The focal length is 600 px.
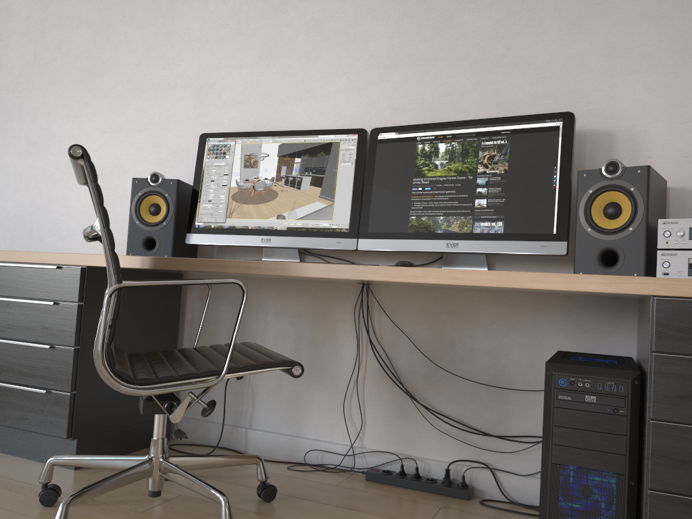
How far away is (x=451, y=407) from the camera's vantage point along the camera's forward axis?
6.98 ft

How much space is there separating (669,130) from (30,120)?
292 cm

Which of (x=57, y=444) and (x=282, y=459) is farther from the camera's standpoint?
(x=282, y=459)

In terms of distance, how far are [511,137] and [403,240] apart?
49 centimetres

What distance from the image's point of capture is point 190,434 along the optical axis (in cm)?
254

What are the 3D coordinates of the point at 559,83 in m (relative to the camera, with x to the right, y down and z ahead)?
(0.74, -0.61, 2.06)

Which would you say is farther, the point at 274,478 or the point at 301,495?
the point at 274,478

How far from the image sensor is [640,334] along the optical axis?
66.2 inches

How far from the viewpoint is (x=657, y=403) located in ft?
4.44

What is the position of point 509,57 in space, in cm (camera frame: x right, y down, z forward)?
(58, -72, 214)

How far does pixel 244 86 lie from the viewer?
258cm

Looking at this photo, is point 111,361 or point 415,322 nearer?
point 111,361

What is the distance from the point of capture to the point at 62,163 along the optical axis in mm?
2972

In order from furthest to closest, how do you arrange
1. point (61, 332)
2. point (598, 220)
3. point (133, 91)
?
point (133, 91) → point (61, 332) → point (598, 220)

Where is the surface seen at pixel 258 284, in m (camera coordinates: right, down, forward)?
(-0.36, 0.10, 2.48)

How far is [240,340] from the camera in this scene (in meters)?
2.49

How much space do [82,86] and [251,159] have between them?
3.93 ft

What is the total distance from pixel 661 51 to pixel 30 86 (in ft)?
9.54

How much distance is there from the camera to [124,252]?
277 centimetres

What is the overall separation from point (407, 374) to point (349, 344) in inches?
9.9

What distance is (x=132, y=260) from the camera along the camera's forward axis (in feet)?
6.50

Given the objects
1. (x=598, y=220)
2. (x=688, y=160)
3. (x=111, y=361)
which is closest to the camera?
(x=111, y=361)

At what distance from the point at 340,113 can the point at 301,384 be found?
1.09 meters
